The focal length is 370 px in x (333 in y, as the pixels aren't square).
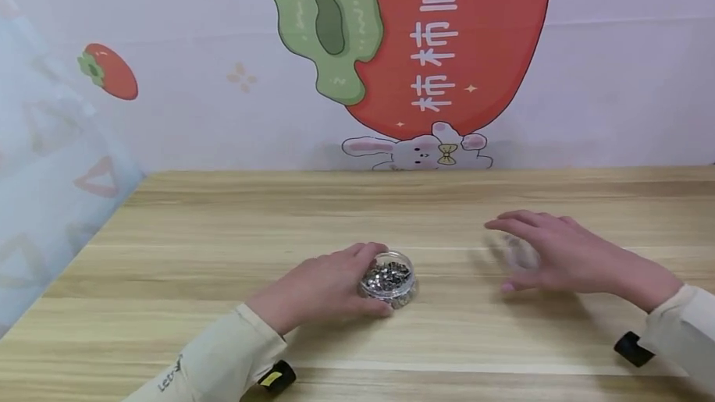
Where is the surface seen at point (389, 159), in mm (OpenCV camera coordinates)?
(55, -78, 606)

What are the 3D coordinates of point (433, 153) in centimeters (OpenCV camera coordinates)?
(12.4, -8.7, 58.3)

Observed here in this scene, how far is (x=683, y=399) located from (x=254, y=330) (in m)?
0.40

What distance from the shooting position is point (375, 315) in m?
0.42

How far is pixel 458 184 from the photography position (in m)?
0.59

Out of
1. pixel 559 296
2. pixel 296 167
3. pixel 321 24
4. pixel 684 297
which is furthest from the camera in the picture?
pixel 296 167

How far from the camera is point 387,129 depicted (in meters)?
0.56

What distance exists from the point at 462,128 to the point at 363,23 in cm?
21.6

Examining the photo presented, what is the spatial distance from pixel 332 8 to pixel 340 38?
0.129ft

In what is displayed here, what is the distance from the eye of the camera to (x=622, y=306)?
393 millimetres

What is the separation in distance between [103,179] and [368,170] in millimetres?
437

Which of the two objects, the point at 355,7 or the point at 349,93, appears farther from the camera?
the point at 349,93

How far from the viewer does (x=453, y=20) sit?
1.407ft

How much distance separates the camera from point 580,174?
1.847ft

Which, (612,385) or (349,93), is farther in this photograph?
(349,93)

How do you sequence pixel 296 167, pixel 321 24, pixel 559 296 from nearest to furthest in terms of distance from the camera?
pixel 559 296
pixel 321 24
pixel 296 167

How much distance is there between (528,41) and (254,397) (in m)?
0.54

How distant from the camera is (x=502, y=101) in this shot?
0.50 m

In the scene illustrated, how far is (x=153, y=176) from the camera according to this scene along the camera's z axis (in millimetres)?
667

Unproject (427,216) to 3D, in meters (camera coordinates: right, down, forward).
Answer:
(0.107, 0.026, 0.546)

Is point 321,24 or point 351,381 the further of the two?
point 321,24

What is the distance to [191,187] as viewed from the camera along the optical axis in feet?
2.14

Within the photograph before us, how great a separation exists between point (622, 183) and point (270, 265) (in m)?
0.54
